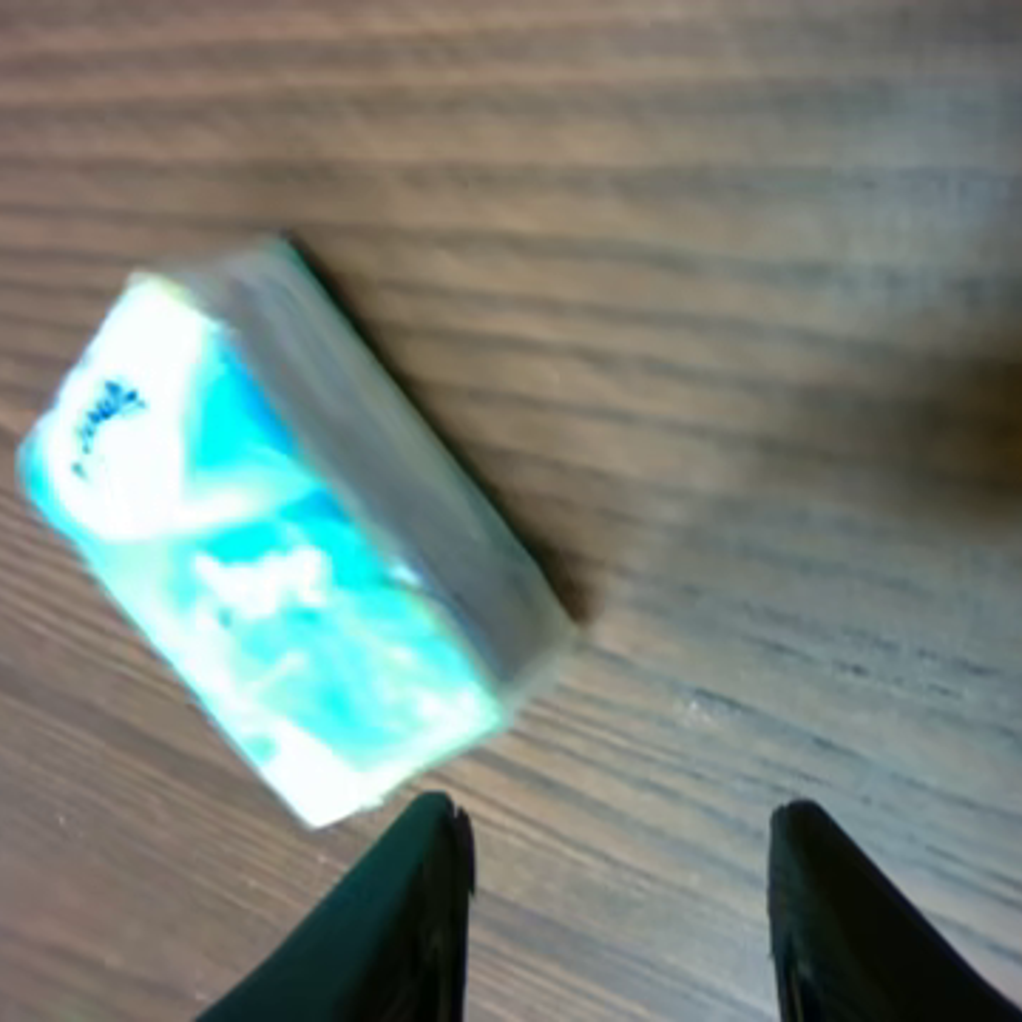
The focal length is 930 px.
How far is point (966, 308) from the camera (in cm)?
10.2
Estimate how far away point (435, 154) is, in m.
0.12
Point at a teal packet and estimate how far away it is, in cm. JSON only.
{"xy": [273, 515], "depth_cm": 11.6}
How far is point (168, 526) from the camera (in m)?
0.12
